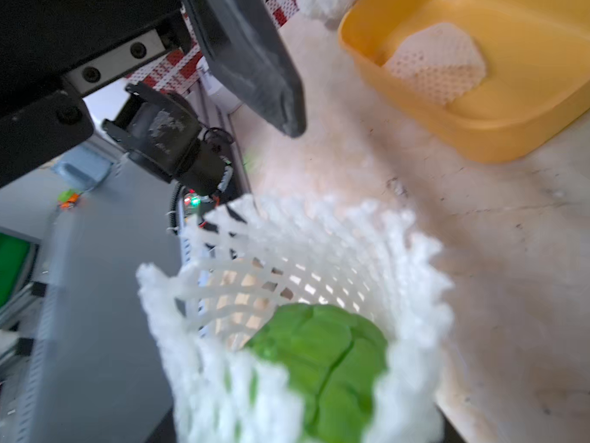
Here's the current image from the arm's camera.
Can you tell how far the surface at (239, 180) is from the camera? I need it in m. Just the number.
0.413
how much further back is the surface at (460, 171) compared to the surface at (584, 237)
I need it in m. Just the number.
0.061
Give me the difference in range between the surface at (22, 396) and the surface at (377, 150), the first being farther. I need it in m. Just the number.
0.173
